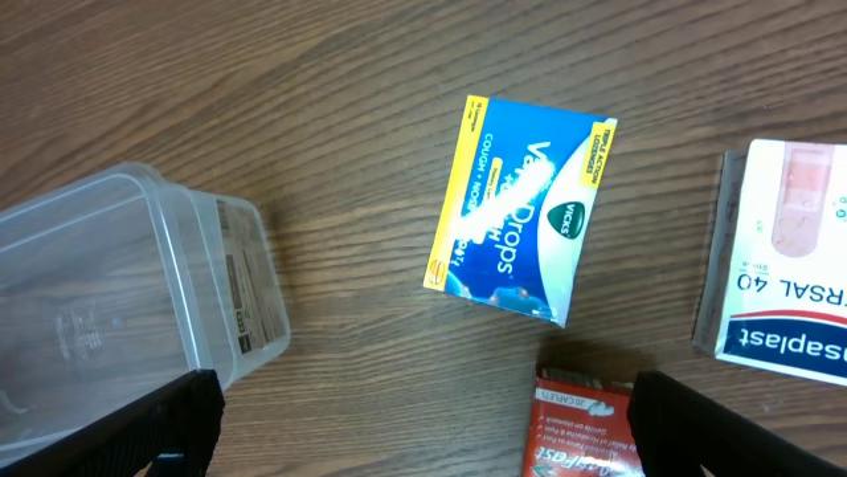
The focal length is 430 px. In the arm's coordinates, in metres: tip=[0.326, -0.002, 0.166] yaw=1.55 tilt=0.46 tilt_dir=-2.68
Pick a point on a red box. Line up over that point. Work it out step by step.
Red box: pixel (582, 424)
Going straight down, the gripper lands at: (480, 294)
Error right in the picture ≈ 0.055 m
Error up in the picture ≈ -0.065 m
Picture right, in the arm's axes = (cos(yaw), sin(yaw)) = (cos(1.55), sin(1.55)) = (0.021, 1.000)
Picture up, in the arm's axes = (-sin(yaw), cos(yaw)) = (-1.000, 0.021)
Move = error right * picture right + error up * picture up = 0.055 * (0.021, 1.000) + (-0.065) * (-1.000, 0.021) = (0.066, 0.054) m
Goal = tip + move = (0.326, -0.002) + (0.066, 0.054) = (0.392, 0.052) m
Length of the move = sqrt(0.066^2 + 0.054^2) = 0.085 m
Lined up to begin with (within 0.02 m)? 0.085 >= 0.02, so no
